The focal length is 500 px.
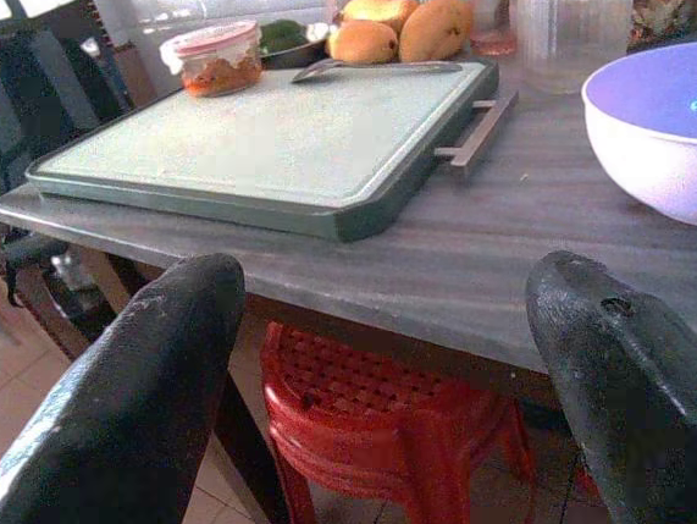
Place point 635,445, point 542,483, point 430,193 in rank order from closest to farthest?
point 635,445 < point 430,193 < point 542,483

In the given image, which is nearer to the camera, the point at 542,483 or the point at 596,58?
the point at 596,58

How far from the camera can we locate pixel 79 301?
823 millimetres

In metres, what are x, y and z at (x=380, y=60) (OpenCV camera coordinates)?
(0.034, -0.213, 0.520)

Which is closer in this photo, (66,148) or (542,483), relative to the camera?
(66,148)

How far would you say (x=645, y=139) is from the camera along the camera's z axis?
206 mm

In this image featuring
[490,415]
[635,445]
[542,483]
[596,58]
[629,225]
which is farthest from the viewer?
[542,483]

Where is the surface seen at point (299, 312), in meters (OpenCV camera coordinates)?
(-0.028, 0.029, 0.289)

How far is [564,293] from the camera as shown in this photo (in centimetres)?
8.1

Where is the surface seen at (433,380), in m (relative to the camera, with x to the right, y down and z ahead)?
(0.086, 0.119, 0.501)

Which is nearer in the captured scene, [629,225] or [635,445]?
[635,445]

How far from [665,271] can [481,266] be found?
0.083 m

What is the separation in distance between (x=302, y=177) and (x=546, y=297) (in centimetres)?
26.2

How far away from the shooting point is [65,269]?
0.843 m

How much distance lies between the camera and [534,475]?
825 millimetres

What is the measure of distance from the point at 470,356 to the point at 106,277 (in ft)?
1.347

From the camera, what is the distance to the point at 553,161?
31.9 centimetres

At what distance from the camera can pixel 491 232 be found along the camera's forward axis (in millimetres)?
273

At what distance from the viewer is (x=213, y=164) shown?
38.6 cm

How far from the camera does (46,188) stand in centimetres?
45.2

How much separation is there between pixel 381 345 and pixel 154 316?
0.203 metres

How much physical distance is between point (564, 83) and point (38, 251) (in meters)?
0.805

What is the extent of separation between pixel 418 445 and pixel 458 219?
0.898 ft
